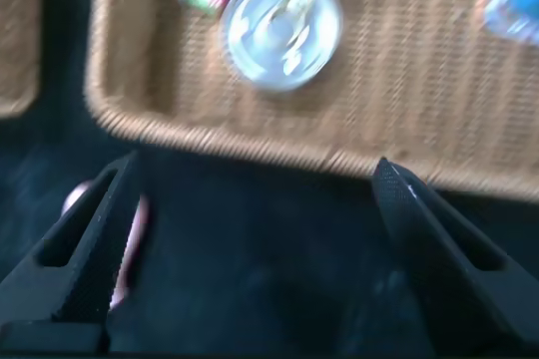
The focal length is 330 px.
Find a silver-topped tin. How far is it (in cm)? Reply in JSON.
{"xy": [282, 37], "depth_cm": 18.7}
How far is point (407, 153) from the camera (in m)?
0.227
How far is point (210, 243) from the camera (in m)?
0.251
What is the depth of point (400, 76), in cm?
22.1
